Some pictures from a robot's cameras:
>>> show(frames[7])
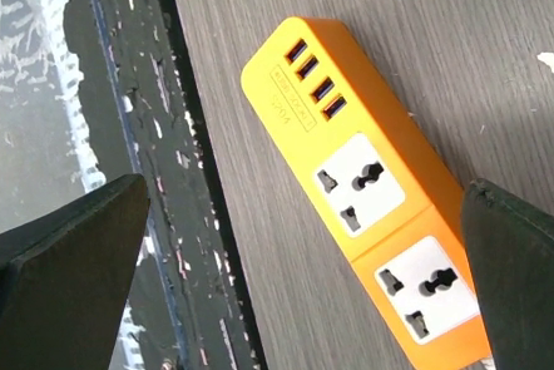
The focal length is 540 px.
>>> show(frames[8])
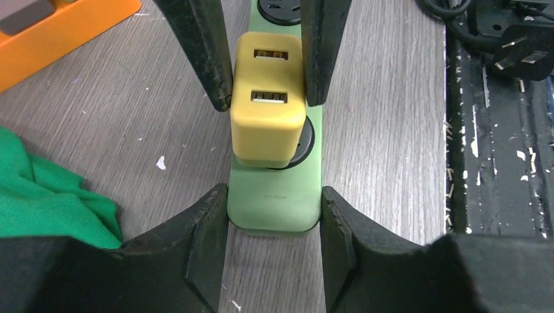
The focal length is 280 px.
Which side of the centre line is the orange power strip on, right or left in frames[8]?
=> left
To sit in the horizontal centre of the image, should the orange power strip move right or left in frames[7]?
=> left
